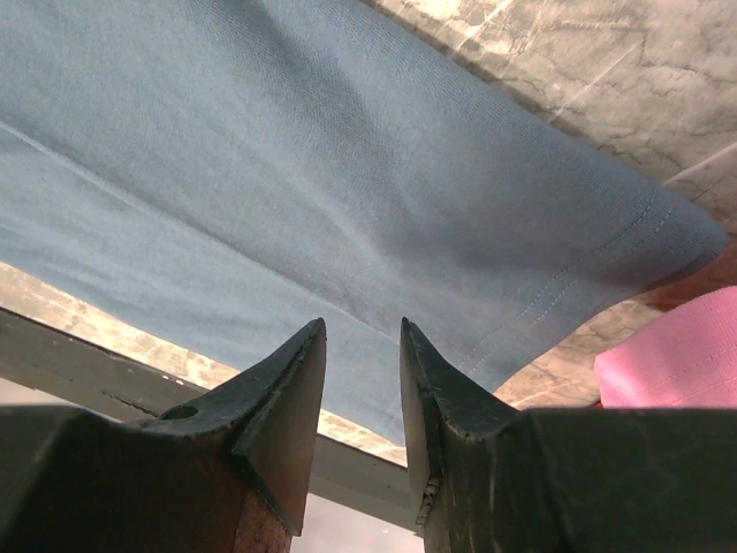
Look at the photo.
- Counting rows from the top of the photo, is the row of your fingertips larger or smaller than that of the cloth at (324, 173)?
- Larger.
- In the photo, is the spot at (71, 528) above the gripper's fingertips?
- No.
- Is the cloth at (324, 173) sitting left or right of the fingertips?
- Left.
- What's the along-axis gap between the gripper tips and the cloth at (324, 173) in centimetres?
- 5.7 cm.
